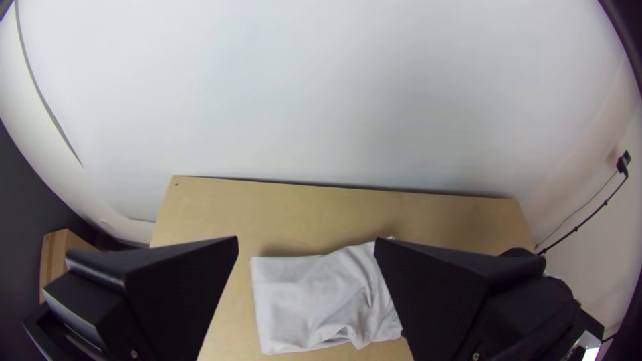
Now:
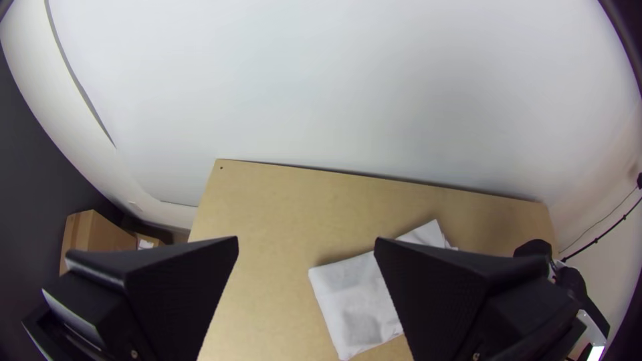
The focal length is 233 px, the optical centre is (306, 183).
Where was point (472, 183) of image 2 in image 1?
[434, 186]
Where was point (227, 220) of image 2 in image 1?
[181, 235]
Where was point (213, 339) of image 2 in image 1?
hidden
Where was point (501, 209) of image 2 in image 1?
[468, 210]
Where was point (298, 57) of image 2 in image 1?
[236, 72]
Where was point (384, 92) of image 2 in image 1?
[325, 101]
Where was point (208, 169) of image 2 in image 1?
[165, 186]
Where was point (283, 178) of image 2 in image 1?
[235, 192]
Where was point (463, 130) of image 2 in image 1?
[416, 133]
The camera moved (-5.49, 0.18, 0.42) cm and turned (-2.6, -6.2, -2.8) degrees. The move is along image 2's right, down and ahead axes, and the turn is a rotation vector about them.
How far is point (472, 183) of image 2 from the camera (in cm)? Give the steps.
In image 1: (434, 186)
Lens distortion: too large to triangulate
Depth by eye ≈ 56.7 cm
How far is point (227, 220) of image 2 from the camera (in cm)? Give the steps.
In image 1: (181, 235)
Lens distortion: too large to triangulate
Depth by eye ≈ 47.9 cm
